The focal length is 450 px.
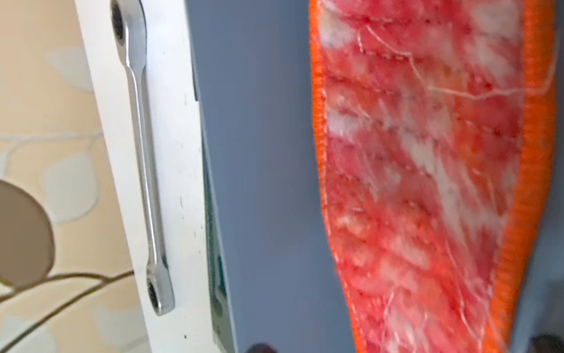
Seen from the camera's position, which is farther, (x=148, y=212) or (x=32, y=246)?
(x=32, y=246)

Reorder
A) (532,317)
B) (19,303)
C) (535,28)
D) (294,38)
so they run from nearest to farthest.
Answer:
1. (535,28)
2. (532,317)
3. (294,38)
4. (19,303)

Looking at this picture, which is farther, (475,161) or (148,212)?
(148,212)

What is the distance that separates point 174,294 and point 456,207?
30.6 cm

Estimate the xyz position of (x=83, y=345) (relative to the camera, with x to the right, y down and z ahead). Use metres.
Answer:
(-0.191, 0.156, 0.551)

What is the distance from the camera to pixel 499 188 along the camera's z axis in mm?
81

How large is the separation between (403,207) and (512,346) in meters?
0.037

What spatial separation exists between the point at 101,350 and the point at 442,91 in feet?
1.793

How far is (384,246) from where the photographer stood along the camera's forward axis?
11.7cm

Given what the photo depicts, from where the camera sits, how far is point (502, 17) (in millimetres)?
71

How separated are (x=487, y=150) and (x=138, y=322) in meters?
0.545

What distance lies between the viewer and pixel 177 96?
0.873 ft

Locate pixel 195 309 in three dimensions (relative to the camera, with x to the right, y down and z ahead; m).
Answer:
(-0.051, 0.078, 0.328)

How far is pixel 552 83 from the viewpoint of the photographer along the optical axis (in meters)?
0.070

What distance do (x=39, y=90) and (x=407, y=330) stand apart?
50.2 centimetres

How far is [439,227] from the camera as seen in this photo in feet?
0.322

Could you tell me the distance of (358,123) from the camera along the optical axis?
109mm

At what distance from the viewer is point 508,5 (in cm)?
7.0

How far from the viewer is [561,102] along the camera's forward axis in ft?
0.242

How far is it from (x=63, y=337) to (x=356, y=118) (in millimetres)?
513

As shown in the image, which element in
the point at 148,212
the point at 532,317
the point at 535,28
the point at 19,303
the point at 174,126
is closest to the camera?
the point at 535,28

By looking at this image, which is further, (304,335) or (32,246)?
(32,246)

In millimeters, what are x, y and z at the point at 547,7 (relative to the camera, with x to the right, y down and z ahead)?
(45, -27, 66)
